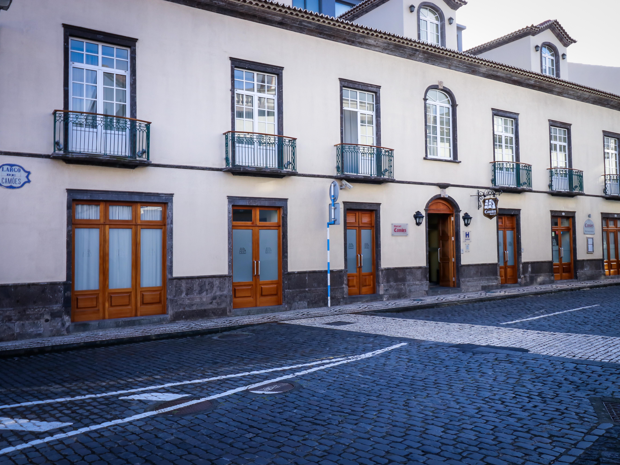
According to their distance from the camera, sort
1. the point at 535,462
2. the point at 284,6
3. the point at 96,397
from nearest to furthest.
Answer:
the point at 535,462
the point at 96,397
the point at 284,6

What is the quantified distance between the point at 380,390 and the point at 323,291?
30.4 ft

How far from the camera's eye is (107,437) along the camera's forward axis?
4677 mm

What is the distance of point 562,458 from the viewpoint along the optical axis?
3.99 m

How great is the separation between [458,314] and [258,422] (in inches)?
357

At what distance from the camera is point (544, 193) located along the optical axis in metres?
21.7

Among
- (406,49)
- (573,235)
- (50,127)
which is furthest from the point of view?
(573,235)

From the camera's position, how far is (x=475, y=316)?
41.2ft

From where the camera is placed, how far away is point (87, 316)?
11766mm

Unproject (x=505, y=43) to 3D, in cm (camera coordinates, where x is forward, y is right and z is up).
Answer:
(2383, 900, 870)

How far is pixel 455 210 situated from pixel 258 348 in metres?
12.0

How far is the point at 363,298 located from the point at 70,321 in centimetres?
841

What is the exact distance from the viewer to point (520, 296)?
17.4 m

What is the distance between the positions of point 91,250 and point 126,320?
179cm

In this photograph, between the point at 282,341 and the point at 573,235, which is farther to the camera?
the point at 573,235

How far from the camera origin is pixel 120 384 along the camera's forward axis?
6.72m

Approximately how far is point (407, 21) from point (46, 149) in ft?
42.6

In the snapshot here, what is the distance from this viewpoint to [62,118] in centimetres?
1141

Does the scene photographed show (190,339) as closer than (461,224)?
Yes

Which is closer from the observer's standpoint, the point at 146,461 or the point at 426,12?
the point at 146,461

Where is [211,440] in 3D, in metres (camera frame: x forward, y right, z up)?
(4.54, -0.85, -1.81)

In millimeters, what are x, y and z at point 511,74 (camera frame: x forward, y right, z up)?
(20365, 7918, 6221)

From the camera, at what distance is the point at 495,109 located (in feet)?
65.9
